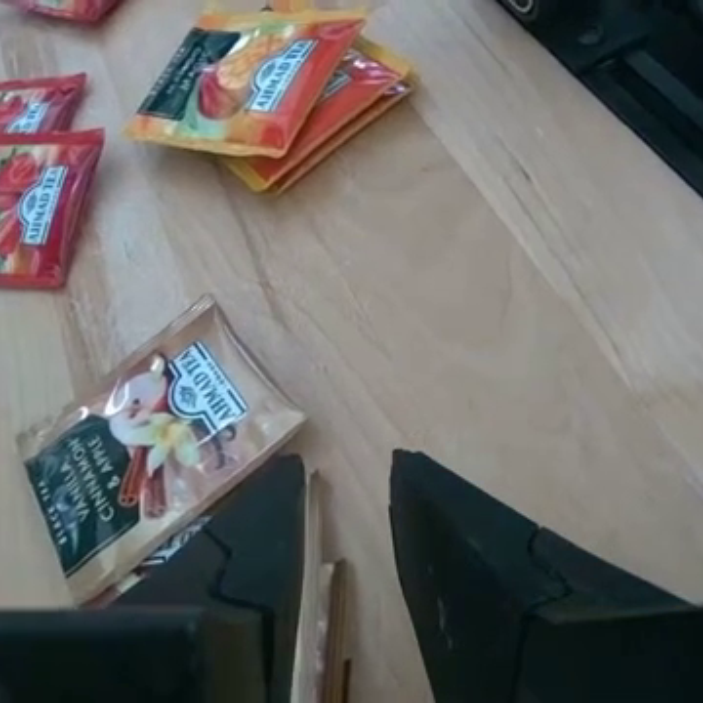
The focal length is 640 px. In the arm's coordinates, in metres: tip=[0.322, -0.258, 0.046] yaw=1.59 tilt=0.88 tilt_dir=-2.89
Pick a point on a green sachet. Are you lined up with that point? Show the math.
Green sachet: pixel (149, 459)
Where the gripper would land if lowered vertically: (384, 535)
Error right in the image ~ -0.063 m
Error up in the image ~ 0.024 m
Image right, in the arm's axes = (cos(yaw), sin(yaw)) = (cos(1.59), sin(1.59)) = (-0.019, 1.000)
Image up, in the arm's axes = (-sin(yaw), cos(yaw)) = (-1.000, -0.019)
Move = error right * image right + error up * image up = -0.063 * (-0.019, 1.000) + 0.024 * (-1.000, -0.019) = (-0.023, -0.063) m
Goal = tip + move = (0.322, -0.258) + (-0.023, -0.063) = (0.299, -0.321) m
Length of the move = sqrt((-0.023)**2 + (-0.063)**2) = 0.067 m
Lined up (within 0.02 m)? 0.067 >= 0.02, so no
